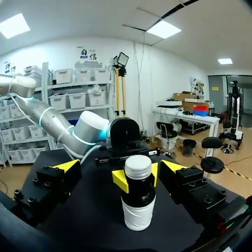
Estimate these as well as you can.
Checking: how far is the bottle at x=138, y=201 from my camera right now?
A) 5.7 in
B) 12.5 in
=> A
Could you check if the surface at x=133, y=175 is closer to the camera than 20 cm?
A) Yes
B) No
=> A
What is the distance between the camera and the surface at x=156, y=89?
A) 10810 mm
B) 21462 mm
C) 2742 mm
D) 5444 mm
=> C
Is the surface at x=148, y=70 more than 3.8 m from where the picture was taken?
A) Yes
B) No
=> B
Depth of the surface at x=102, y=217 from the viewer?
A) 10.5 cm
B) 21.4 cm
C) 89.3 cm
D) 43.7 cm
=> B
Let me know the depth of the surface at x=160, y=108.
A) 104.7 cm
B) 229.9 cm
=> B
